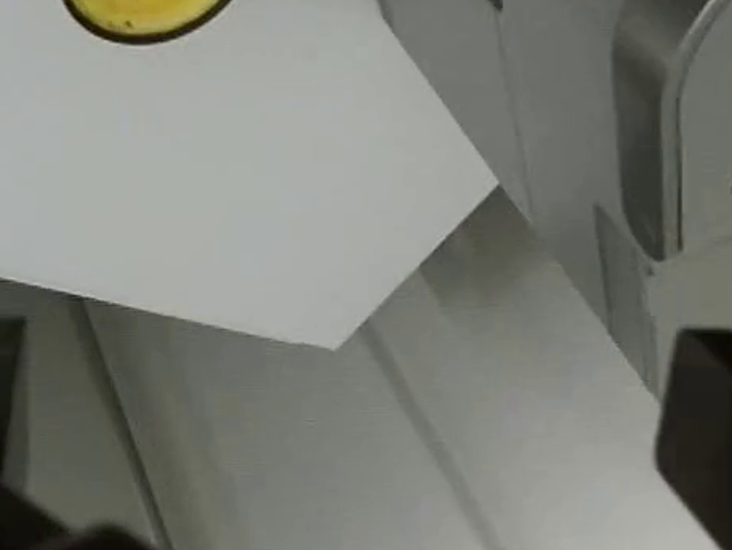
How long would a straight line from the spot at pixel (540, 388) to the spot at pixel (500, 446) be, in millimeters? 66 millimeters
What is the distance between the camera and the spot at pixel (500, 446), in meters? 1.104 meters
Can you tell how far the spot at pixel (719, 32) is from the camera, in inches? 13.8 inches
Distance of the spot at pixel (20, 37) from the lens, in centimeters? 62.0 centimeters
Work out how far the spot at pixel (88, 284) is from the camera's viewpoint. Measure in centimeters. 79.1 centimeters
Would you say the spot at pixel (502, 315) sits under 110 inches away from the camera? yep
